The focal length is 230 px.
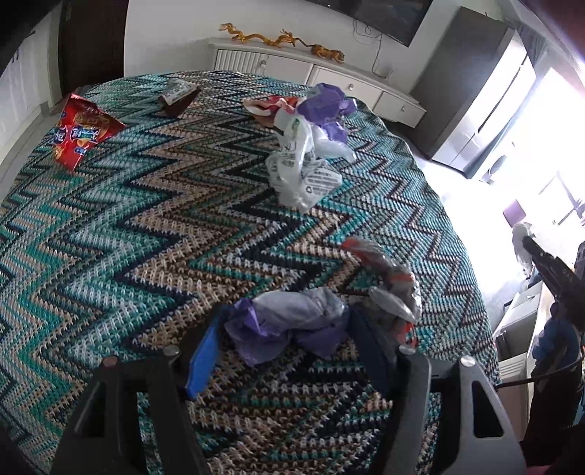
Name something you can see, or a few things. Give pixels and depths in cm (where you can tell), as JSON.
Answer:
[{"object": "dark wrapper", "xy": [179, 97], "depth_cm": 18.9}, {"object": "white printed bag", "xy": [300, 164], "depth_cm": 15.1}, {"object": "zigzag tablecloth", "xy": [146, 219], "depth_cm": 13.6}, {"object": "red snack packet", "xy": [82, 130]}, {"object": "purple bag", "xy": [325, 106], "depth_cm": 16.9}]

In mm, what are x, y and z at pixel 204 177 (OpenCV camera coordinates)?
(-70, -56, 169)

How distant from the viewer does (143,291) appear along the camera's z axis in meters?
0.112

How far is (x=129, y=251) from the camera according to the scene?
0.396ft

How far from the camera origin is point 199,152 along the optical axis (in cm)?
18.3

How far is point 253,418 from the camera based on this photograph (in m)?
0.093

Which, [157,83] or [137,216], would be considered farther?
[157,83]

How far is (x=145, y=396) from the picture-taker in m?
0.081

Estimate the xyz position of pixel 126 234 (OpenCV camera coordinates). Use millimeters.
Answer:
(-113, -8, 126)

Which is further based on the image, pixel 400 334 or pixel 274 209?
pixel 274 209

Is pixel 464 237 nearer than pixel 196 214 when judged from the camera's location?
No

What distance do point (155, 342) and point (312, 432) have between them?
101 millimetres

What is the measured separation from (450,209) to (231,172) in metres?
1.718

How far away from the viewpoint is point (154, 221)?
137 mm

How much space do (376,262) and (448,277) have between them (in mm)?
110

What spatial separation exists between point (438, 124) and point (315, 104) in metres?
2.051

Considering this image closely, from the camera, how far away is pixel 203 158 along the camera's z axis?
181 millimetres

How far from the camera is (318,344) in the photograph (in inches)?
4.42
